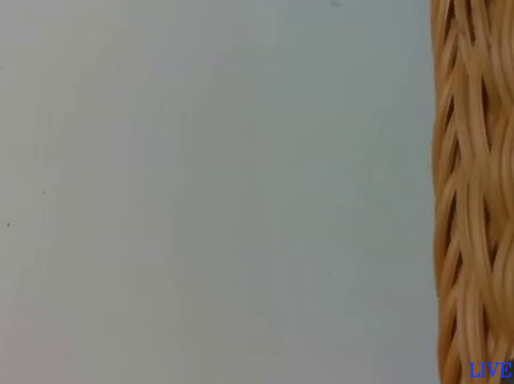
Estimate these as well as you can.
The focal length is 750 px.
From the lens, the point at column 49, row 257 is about 281 mm away.
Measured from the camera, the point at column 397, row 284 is 331 mm away.
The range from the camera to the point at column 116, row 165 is 300 mm.
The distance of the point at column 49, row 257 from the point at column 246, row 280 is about 76 mm.
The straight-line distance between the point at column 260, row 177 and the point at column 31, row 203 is 93 mm.
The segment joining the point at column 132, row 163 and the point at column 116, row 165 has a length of 6 mm.
